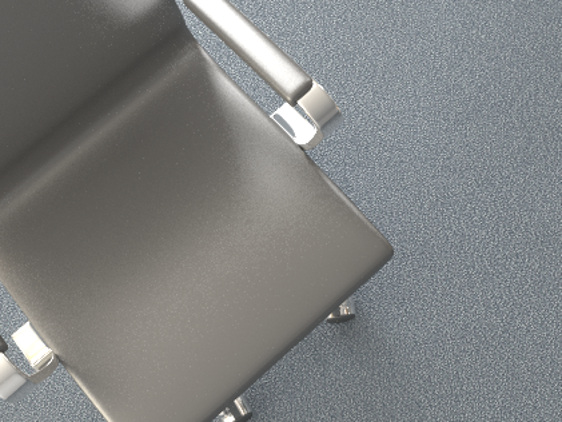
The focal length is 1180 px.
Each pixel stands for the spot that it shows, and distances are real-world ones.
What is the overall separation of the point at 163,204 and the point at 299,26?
30.3 inches

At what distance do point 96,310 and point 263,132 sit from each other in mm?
372

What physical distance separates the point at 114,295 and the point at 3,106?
0.33 m

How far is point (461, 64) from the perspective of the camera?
2.44 m

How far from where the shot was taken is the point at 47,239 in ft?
6.37

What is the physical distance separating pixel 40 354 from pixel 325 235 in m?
0.46

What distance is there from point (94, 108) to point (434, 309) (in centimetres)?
78

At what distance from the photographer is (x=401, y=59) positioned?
2471 mm

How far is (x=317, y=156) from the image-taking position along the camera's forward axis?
244cm

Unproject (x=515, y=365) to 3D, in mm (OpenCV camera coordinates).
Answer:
(449, 296, 2253)

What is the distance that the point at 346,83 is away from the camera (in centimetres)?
248

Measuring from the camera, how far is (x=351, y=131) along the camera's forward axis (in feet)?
8.02

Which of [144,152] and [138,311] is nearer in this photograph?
[138,311]

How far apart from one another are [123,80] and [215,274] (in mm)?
363

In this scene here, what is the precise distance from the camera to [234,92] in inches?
77.1

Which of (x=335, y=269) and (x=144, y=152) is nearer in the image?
(x=335, y=269)

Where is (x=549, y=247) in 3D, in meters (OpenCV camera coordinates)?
(0.53, 0.07, 2.31)

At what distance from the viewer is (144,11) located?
1.80m

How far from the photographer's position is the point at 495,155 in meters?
2.38

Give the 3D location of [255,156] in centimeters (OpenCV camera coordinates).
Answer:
(-4, -9, 189)
